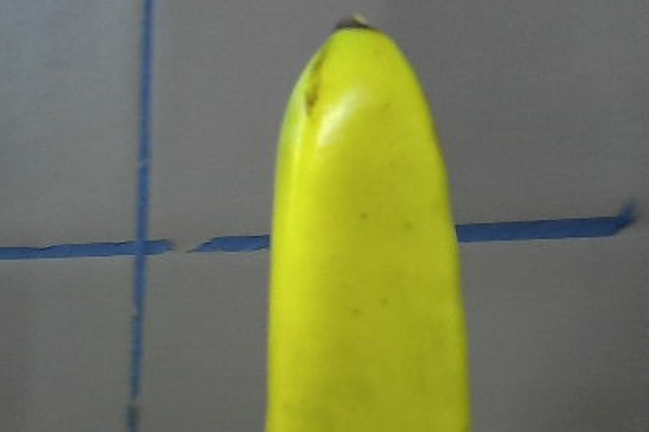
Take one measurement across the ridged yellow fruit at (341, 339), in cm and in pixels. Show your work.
Actual size ≈ 3.3 cm
Endpoints: (270, 339), (464, 339)
Apparent size = 464 − 270 = 194 px
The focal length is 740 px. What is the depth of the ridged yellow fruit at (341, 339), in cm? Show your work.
Distance from the camera = focal length × actual size / apparent size = 740 × 3.3 / 194 = 12.6 cm
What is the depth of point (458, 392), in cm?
12.1
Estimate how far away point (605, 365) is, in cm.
36.6
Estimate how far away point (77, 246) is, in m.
0.543
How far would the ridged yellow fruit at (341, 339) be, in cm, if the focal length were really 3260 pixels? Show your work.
Distance from the camera = focal length × actual size / apparent size = 3260 × 3.3 / 194 = 55.5 cm
